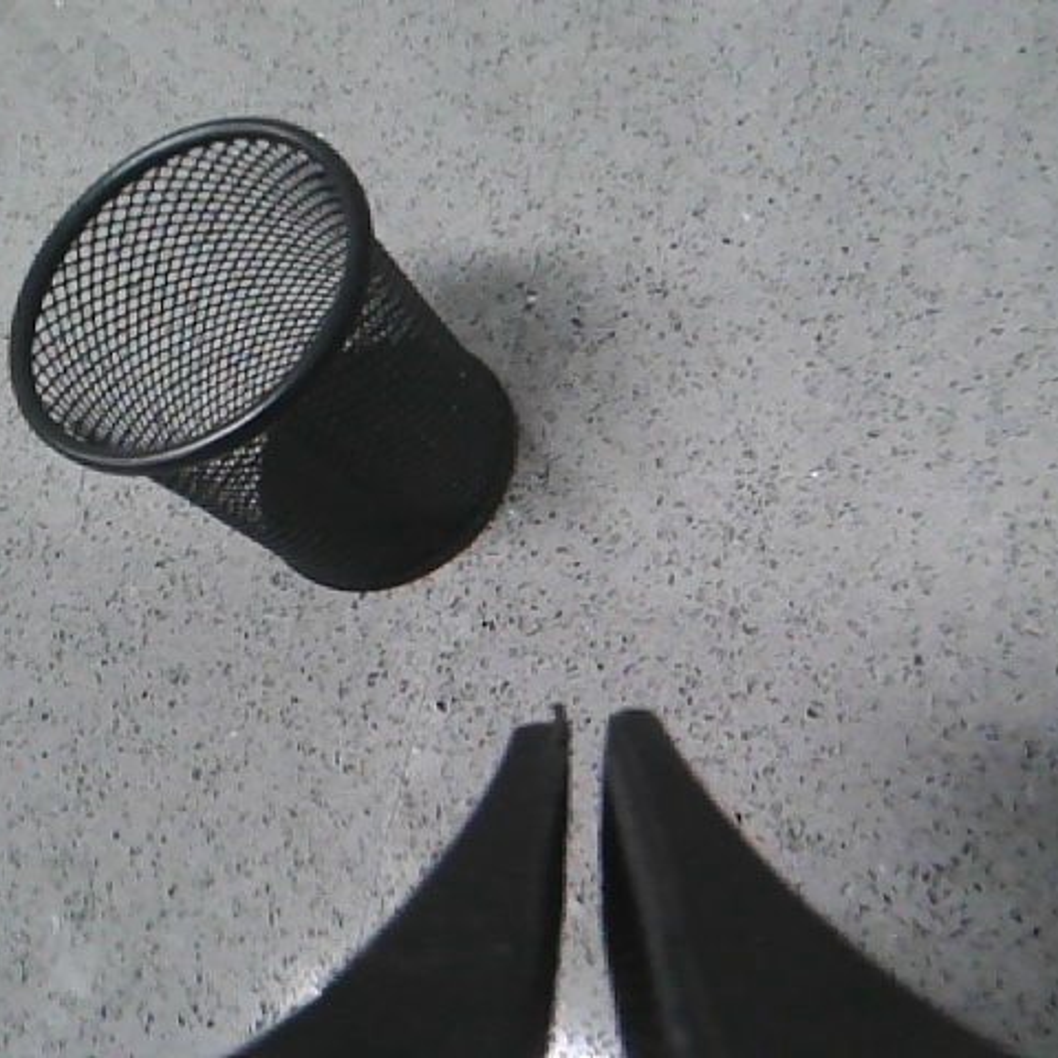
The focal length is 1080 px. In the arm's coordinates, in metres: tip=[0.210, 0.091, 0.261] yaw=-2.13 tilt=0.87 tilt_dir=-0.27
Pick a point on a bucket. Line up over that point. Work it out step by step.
Bucket: at (252, 364)
Going straight down, the gripper lands at: (810, 921)
Error right in the picture ≈ -0.135 m
Error up in the picture ≈ 0.156 m
Picture right, in the arm's axes = (cos(yaw), sin(yaw)) = (cos(-2.13), sin(-2.13)) = (-0.531, -0.848)
Picture up, in the arm's axes = (-sin(yaw), cos(yaw)) = (0.848, -0.531)
Move = error right × picture right + error up × picture up = -0.135 × (-0.531, -0.848) + 0.156 × (0.848, -0.531) = (0.204, 0.032) m
New position = tip + move = (0.210, 0.091) + (0.204, 0.032) = (0.414, 0.123) m
Distance to move = √(0.204² + 0.032²) = 0.206 m
Already lined up (within 0.02 m)? 0.206 ≥ 0.02, so no
